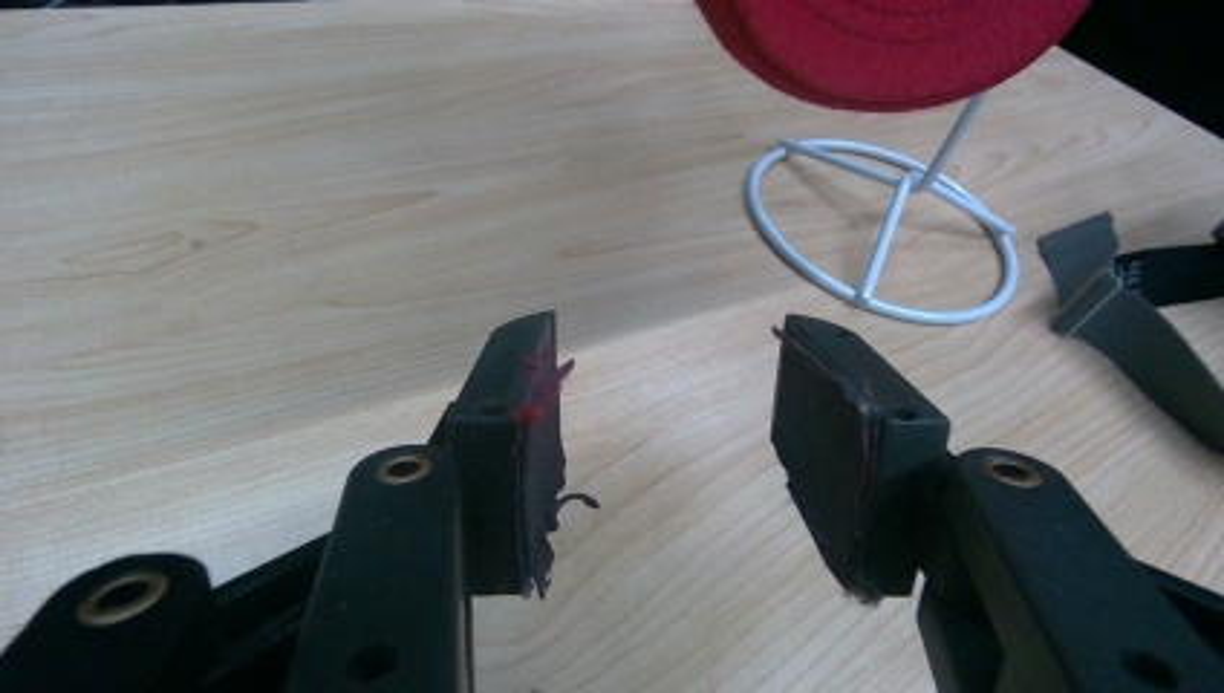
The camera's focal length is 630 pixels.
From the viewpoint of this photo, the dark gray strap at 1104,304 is 25.6 centimetres away.
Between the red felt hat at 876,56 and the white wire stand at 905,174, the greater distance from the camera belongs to the white wire stand.
